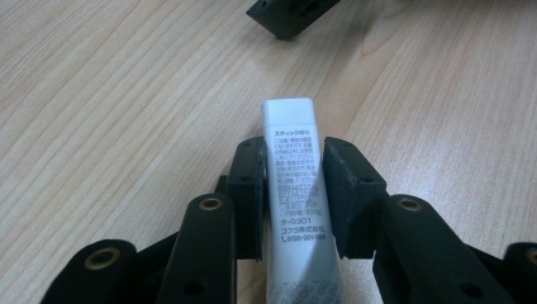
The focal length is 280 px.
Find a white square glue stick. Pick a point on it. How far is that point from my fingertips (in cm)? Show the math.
Where the fingertips would meet: pixel (292, 170), depth ≈ 11.4 cm
White square glue stick: pixel (291, 165), depth ≈ 8.8 cm
Forward = object depth - fingertip depth = 8.8 - 11.4 = -2.6 cm
Right of the fingertips ≈ -0.2 cm
Down from the fingertips ≈ -0.3 cm
Straight-line distance = √(forward² + right² + down²) = √((-2.6)² + (-0.2)² + (-0.3)²) = 2.6 cm
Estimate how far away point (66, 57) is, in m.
0.139
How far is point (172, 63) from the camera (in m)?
0.136
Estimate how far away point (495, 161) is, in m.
0.113
